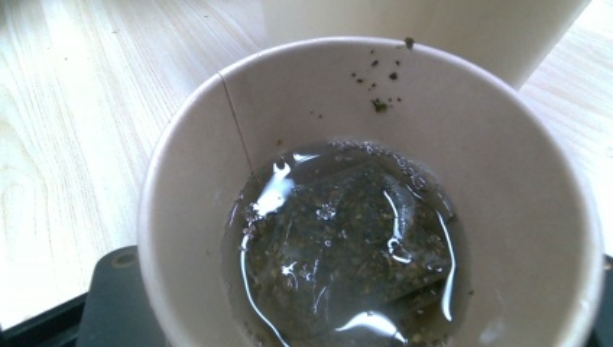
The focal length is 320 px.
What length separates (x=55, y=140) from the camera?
17.2 cm

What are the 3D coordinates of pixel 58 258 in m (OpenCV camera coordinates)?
(-0.107, 0.037, 0.134)

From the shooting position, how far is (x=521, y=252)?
68 mm

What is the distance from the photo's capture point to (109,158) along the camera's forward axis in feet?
0.54

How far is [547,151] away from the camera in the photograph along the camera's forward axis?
0.07 meters

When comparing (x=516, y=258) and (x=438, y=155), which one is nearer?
(x=516, y=258)

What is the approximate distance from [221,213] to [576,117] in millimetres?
208

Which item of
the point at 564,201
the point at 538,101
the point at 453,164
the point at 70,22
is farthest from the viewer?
the point at 70,22

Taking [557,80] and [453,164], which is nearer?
[453,164]

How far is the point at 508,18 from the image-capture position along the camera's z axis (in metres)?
0.11

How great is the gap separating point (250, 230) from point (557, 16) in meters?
0.13

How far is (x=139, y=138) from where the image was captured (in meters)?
0.17

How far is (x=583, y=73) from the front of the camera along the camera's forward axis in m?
0.20

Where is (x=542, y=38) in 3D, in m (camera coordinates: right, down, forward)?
(0.090, -0.051, 0.119)

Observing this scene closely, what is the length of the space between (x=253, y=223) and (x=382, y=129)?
0.05 metres

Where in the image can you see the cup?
[362,93]

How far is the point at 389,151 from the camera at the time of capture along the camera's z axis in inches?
3.83

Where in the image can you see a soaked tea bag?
[347, 245]

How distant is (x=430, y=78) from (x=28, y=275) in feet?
0.56
